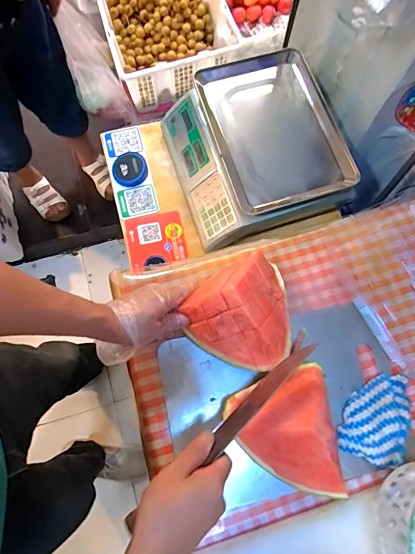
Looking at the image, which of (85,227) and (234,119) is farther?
(85,227)

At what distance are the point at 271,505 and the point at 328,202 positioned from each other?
21.38 inches

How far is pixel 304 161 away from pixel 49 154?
1.093 metres

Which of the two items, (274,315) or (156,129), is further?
(156,129)

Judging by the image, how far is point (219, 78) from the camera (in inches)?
31.65

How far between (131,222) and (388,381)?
0.585m

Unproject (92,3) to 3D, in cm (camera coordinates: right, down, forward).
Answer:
(-41.7, -98.9, 138.2)

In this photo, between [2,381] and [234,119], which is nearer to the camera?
[2,381]

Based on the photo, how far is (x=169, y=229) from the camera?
83.0cm

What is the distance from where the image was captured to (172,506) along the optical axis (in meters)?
0.361

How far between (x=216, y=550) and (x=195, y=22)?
53.37 inches

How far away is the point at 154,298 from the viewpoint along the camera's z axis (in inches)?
20.33

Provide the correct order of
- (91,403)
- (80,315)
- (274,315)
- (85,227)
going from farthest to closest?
(85,227) > (91,403) > (274,315) > (80,315)

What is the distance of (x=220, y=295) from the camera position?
1.663ft

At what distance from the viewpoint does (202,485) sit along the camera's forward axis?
38.2 centimetres

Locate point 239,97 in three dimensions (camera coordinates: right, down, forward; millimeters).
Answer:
(68, -377, 800)

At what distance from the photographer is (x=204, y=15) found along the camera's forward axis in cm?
121.2

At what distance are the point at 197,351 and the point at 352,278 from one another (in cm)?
28.0

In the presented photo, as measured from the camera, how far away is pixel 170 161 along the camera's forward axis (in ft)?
2.926

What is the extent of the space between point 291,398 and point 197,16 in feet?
3.984

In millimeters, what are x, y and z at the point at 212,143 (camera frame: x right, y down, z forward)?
(11, -268, 768)

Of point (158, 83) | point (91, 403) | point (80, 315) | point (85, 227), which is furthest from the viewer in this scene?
point (85, 227)

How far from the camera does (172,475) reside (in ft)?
1.246
